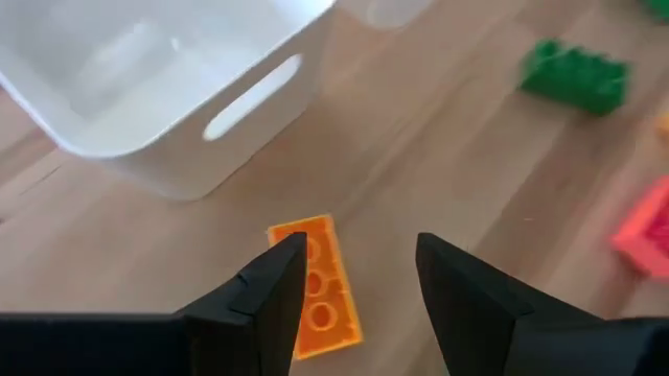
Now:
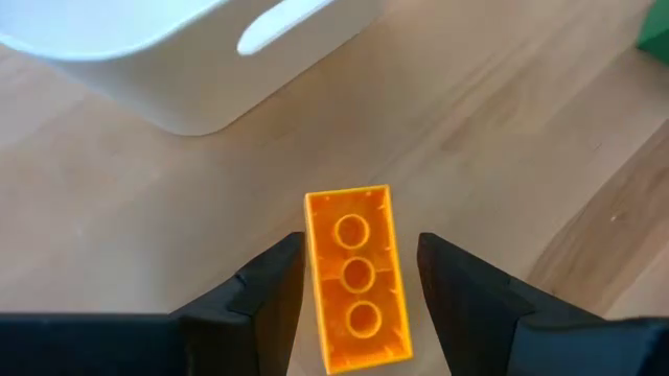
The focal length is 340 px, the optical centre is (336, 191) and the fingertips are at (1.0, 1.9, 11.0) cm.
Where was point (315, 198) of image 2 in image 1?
[277, 230]
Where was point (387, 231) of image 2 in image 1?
[333, 248]
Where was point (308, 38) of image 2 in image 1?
[262, 120]
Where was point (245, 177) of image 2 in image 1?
[230, 225]
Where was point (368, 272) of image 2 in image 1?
[321, 280]
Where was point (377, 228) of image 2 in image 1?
[325, 246]
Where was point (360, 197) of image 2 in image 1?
[309, 225]
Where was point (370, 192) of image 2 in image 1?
[317, 221]
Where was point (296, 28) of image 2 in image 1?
[249, 117]
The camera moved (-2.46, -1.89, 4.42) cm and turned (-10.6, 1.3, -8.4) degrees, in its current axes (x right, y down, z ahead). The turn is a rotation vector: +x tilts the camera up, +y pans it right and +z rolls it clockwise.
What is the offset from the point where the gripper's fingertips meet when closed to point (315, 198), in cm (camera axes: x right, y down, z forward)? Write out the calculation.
In image 1: (277, 230)
Lens distortion: small
Without the rotation = (277, 230) rotated by (10.6, -1.3, 8.4) degrees = (269, 158)
Shift in x = 269 - 315 = -46 px
Pixels from centre = 269 - 336 = -67 px
Depth = (focal length * move right - pixels from centre * move ahead) / shift = (340 * (-2.46) - (-67) * 4.42) / (-46) = (-836.4 - (-296.14)) / (-46) = -540.26 / (-46) = 11.7 cm
Right of the camera = (x - centre x) * depth / focal length = (315 - 336) * 11.7 / 340 = -0.7 cm
Down from the camera = (y - centre y) * depth / focal length = (198 - 191) * 11.7 / 340 = 0.2 cm
From the fingertips = (right, down, depth) - fingertips = (-0.7, 0.2, 11.7) - (1.0, 1.9, 11.0) = (-1.7, -1.7, 0.7) cm
If I closed now, would that point be between the fingertips? maybe
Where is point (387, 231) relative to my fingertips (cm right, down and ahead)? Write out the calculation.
In image 1: (333, 248)
Lens distortion: small
Without the rotation = (333, 248) rotated by (10.6, -1.3, 8.4) degrees = (322, 183)
Shift in x = 322 - 387 = -65 px
Pixels from centre = 322 - 336 = -14 px
Depth = (focal length * move right - pixels from centre * move ahead) / shift = (340 * (-2.46) - (-14) * 4.42) / (-65) = (-836.4 - (-61.88)) / (-65) = -774.52 / (-65) = 11.9 cm
Right of the camera = (x - centre x) * depth / focal length = (387 - 336) * 11.9 / 340 = 1.8 cm
Down from the camera = (y - centre y) * depth / focal length = (231 - 191) * 11.9 / 340 = 1.4 cm
From the fingertips = (right, down, depth) - fingertips = (1.8, 1.4, 11.9) - (1.0, 1.9, 11.0) = (0.8, -0.5, 0.9) cm
If I closed now, would that point be between the fingertips? maybe
